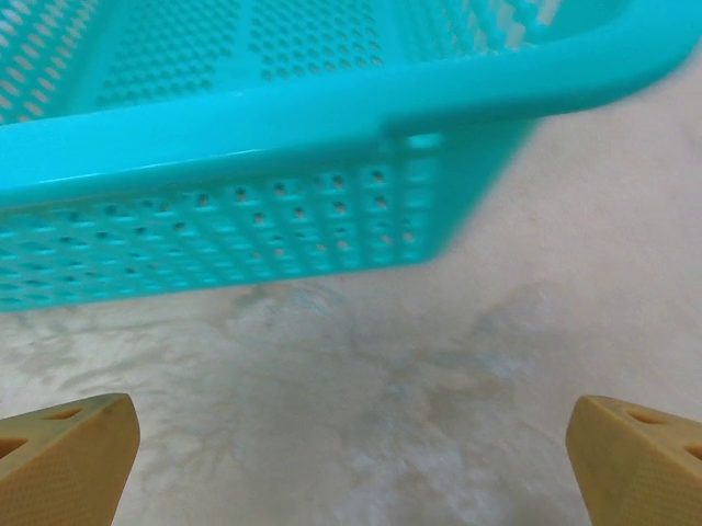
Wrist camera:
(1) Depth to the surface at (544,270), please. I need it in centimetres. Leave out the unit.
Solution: 16.5
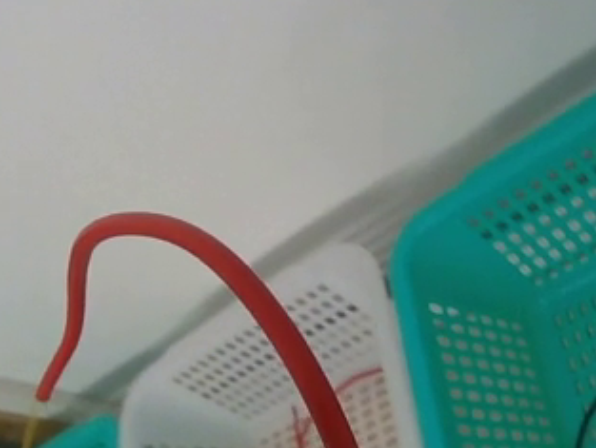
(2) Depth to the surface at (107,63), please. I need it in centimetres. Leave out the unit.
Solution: 42.4
